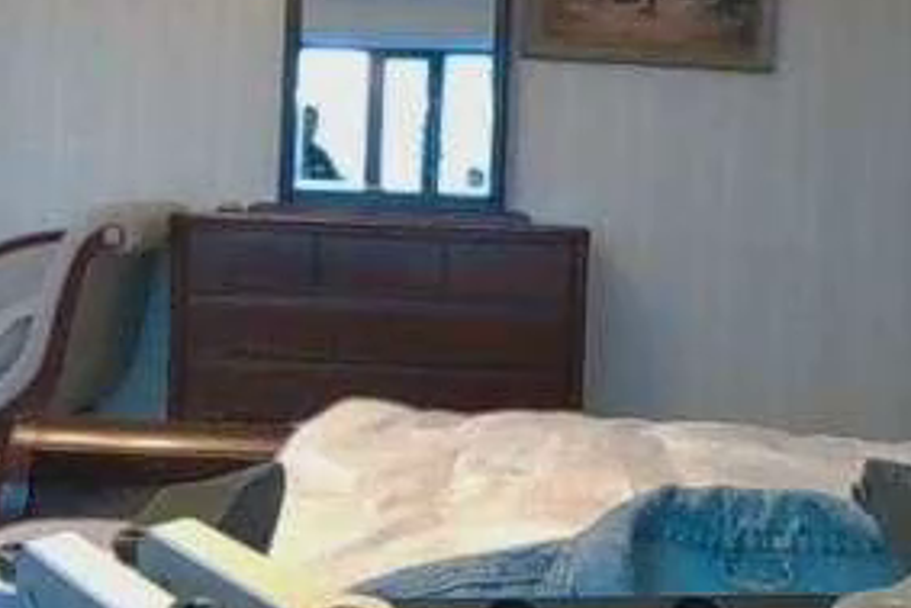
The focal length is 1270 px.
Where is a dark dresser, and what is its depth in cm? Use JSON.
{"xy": [300, 310], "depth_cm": 347.6}
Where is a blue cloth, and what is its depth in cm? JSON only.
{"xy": [709, 535], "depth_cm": 70.1}
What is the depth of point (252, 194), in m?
3.93
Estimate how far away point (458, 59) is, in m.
3.93
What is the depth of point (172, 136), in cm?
392.2
